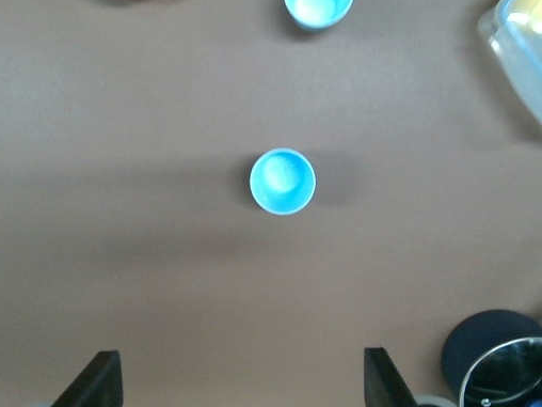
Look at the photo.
**What's the camera depth reading for the point at (x=204, y=65)? Tell me briefly.**
I'd estimate 0.536 m.

**Camera-to-point at (x=457, y=317) range? Tell me briefly.**
0.592 m, roughly.

**How far away from the viewer does the point at (x=234, y=48) sit? Tell me briefly.**
0.530 m.

**Camera distance of the point at (x=190, y=103)? Tell me briefly.**
It's roughly 0.547 m from the lens.

